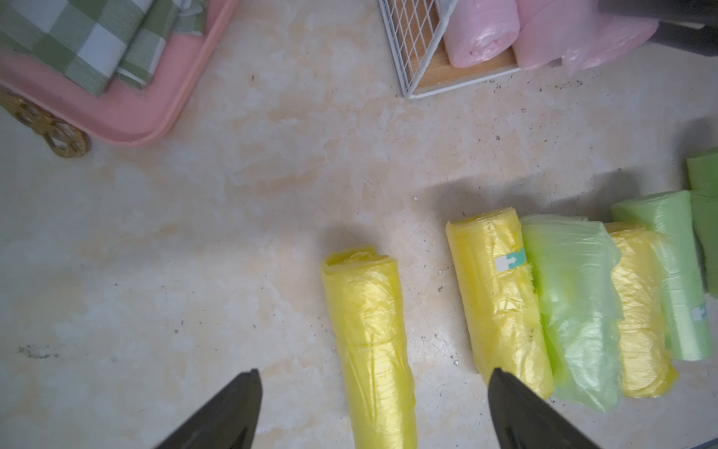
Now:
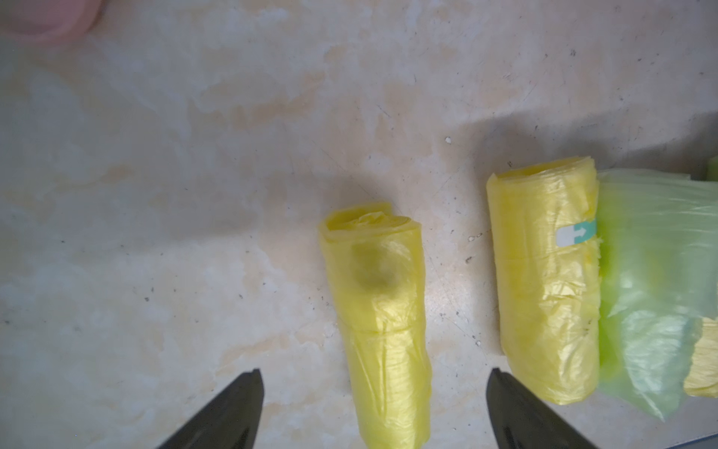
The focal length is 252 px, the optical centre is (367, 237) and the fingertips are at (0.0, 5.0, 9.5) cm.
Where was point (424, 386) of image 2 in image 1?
[408, 394]
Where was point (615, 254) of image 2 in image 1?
[542, 276]
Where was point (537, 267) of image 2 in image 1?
[486, 288]
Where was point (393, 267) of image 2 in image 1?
[376, 291]
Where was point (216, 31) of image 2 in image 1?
[249, 133]
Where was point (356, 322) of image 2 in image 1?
[349, 337]
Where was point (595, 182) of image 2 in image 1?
[517, 224]
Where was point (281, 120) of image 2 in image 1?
[292, 189]
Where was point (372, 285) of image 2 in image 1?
[360, 306]
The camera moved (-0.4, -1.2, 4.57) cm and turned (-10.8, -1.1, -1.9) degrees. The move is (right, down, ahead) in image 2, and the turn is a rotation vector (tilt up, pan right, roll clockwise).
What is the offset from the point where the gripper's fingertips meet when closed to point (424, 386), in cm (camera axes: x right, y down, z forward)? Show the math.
Match in image 1: (408, 394)
Lens distortion: small
Corrected for the turn = (408, 394) rotated by (10.8, 1.1, 1.9) degrees = (405, 336)
Disparity in y = 336 - 386 = -50 px
Pixels from centre = 336 - 237 = 99 px
Depth = (focal length × move down - pixels from centre × move ahead) / disparity = (252 × (-1.2) - 99 × 4.57) / (-50) = (-302.4 - 452.43) / (-50) = -754.83 / (-50) = 15.1 cm
Right of the camera ≈ 3.4 cm
Down from the camera ≈ 8.3 cm
From the fingertips = (right, down, depth) - fingertips = (3.4, 8.3, 15.1) - (0.0, 5.0, 9.5) = (3.4, 3.3, 5.6) cm
If I closed now, would that point be between the fingertips? no
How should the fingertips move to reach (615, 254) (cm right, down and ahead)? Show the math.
Match in image 1: (542, 276)
Lens distortion: small
Corrected for the turn = (542, 276) rotated by (10.8, 1.1, 1.9) degrees = (546, 234)
Disparity in x = 546 - 615 = -69 px
Pixels from centre = 546 - 367 = 179 px
Depth = (focal length × move right - pixels from centre × move ahead) / disparity = (252 × (-0.4) - 179 × 4.57) / (-69) = (-100.8 - 818.03) / (-69) = -918.83 / (-69) = 13.3 cm
Right of the camera = (x - centre x) × depth / focal length = (615 - 367) × 13.3 / 252 = 13.1 cm
Down from the camera = (y - centre y) × depth / focal length = (254 - 237) × 13.3 / 252 = 0.9 cm
From the fingertips = (right, down, depth) - fingertips = (13.1, 0.9, 13.3) - (0.0, 5.0, 9.5) = (13.1, -4.1, 3.8) cm
If I closed now, would that point be between the fingertips? no
